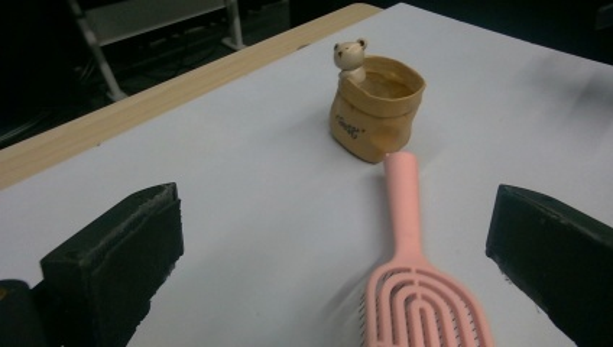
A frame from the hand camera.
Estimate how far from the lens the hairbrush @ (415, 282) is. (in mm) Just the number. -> 206
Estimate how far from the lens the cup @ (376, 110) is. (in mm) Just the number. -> 270
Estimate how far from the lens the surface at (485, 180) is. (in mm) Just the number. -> 308
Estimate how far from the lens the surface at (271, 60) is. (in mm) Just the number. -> 505
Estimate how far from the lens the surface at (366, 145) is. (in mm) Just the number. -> 301
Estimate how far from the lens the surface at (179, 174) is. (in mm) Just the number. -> 304
